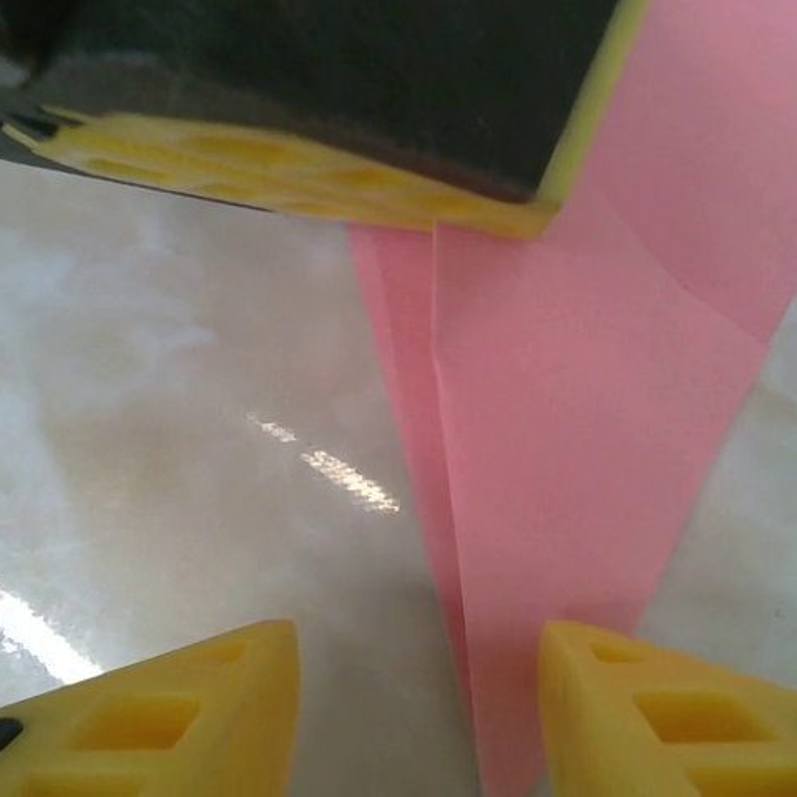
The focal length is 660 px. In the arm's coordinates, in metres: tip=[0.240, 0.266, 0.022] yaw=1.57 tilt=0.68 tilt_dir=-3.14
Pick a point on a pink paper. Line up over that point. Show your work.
Pink paper: at (572, 372)
Where the gripper would land: (420, 639)
Gap right in the picture ≈ 0.027 m
Gap up in the picture ≈ 0.045 m
Picture right, in the arm's axes = (cos(yaw), sin(yaw)) = (cos(1.57), sin(1.57)) = (0.001, 1.000)
Picture up, in the arm's axes = (-sin(yaw), cos(yaw)) = (-1.000, 0.001)
Move = gap right × picture right + gap up × picture up = 0.027 × (0.001, 1.000) + 0.045 × (-1.000, 0.001) = (-0.045, 0.027) m
Goal = tip + move = (0.240, 0.266) + (-0.045, 0.027) = (0.195, 0.293) m
Length of the move = √((-0.045)² + 0.027²) = 0.052 m
Lined up to begin with (within 0.02 m)? 0.052 ≥ 0.02, so no
